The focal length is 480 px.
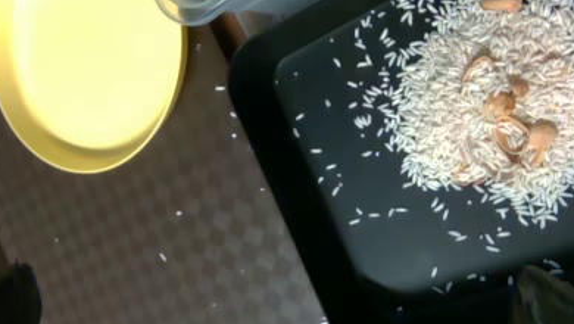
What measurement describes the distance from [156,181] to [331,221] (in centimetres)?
13.0

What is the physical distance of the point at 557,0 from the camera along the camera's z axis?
0.23 meters

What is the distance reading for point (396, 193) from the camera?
27.2cm

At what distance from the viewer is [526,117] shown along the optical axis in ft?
0.79

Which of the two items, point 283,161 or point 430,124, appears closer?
point 430,124

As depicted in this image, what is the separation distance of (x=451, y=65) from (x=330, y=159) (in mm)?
85

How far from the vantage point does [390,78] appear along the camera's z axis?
0.862 feet

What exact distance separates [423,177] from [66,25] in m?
0.27

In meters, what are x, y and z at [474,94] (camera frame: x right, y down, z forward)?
(0.096, -0.035, 0.247)

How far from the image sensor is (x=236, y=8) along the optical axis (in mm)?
202

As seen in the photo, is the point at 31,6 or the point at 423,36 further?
the point at 31,6

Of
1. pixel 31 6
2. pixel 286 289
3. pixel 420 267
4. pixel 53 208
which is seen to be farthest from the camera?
pixel 53 208

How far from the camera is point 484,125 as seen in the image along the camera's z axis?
248mm

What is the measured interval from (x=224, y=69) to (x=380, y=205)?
127mm

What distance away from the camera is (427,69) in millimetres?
254

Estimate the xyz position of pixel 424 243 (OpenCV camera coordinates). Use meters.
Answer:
(0.076, 0.045, 0.272)

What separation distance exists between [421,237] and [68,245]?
276mm

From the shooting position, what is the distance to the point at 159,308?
0.35 metres

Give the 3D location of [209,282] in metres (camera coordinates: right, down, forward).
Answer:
(-0.054, 0.082, 0.333)

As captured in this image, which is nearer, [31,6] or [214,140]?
[214,140]

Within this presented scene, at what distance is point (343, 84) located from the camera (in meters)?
0.27

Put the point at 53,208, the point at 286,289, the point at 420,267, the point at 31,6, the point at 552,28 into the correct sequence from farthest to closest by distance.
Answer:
the point at 53,208 → the point at 31,6 → the point at 286,289 → the point at 420,267 → the point at 552,28

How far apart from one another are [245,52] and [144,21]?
0.333 feet
